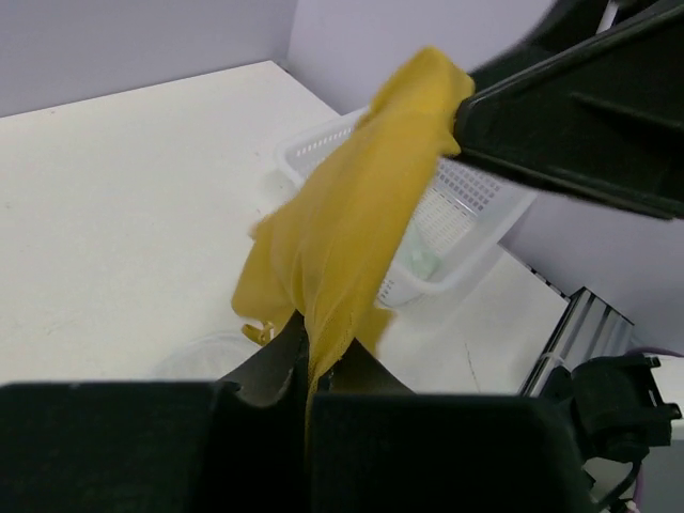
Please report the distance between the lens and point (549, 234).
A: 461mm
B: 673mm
B
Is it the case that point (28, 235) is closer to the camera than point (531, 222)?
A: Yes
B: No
A
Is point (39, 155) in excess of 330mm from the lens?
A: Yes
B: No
A
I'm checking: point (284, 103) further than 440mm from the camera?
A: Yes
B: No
A
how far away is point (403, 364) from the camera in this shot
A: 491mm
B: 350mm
A
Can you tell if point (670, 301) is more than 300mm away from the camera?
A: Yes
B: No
A
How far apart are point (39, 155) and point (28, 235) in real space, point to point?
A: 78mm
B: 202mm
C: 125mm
C
